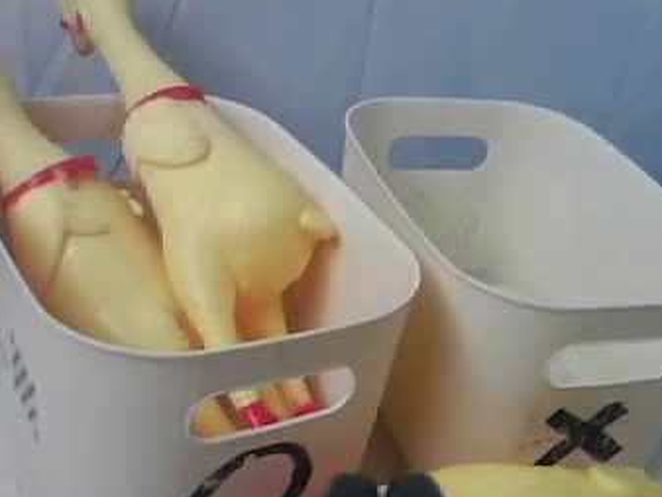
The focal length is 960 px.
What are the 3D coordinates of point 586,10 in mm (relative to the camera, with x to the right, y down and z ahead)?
(214, -198, 811)

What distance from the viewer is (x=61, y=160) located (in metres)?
0.51

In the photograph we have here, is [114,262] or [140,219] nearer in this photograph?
[114,262]

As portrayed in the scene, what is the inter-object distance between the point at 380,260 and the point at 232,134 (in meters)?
0.11

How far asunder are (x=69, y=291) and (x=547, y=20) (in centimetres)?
49.2

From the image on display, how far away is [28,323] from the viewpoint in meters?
0.41

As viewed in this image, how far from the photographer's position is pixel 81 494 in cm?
42.5

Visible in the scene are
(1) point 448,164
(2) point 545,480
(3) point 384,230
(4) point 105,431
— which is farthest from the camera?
(1) point 448,164

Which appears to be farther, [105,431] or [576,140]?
[576,140]

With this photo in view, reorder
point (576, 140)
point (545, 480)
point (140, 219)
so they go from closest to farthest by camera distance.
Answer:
point (545, 480)
point (140, 219)
point (576, 140)

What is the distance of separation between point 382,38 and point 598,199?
9.20 inches

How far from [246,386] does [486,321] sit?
12.7cm

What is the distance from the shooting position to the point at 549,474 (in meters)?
0.44

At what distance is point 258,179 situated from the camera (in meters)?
0.50

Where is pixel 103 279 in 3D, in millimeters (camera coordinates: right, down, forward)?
(-112, 16, 483)

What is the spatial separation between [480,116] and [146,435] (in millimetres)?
368

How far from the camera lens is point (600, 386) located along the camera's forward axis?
486mm

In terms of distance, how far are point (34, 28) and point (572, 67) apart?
43.9 centimetres

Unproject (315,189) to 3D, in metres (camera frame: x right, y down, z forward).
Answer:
(-0.009, -0.032, 0.534)

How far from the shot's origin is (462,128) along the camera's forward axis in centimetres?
66.7

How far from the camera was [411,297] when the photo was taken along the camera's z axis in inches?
17.05

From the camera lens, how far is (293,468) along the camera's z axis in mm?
446

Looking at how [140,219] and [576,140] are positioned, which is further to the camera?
[576,140]
